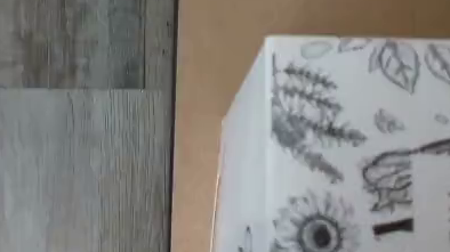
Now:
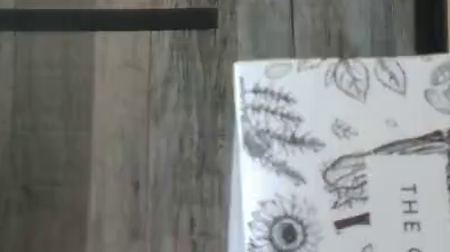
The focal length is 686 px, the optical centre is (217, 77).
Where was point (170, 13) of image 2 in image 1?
out of view
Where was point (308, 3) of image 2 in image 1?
out of view
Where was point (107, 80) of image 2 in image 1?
out of view
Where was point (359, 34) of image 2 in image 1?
out of view
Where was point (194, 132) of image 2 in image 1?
out of view
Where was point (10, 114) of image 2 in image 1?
out of view
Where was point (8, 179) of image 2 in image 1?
out of view
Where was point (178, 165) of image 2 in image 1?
out of view
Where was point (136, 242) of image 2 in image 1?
out of view
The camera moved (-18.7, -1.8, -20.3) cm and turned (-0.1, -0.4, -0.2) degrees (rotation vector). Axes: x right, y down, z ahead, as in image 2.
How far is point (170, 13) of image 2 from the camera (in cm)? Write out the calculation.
In image 1: out of view, so can't triangulate
Depth ≈ 57.8 cm
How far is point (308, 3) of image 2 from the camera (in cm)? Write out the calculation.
In image 1: out of view, so can't triangulate
Depth ≈ 58.6 cm
